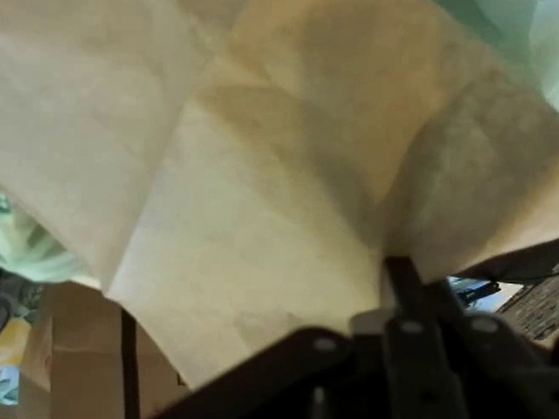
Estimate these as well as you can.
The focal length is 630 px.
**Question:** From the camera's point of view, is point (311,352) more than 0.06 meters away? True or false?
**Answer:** True

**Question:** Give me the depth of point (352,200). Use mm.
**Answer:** 169 millimeters

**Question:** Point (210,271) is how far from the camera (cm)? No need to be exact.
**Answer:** 19 centimeters

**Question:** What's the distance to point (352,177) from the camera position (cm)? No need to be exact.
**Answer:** 17 centimeters

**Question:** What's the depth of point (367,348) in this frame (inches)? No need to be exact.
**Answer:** 5 inches

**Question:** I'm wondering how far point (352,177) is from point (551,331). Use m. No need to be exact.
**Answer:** 2.77 meters

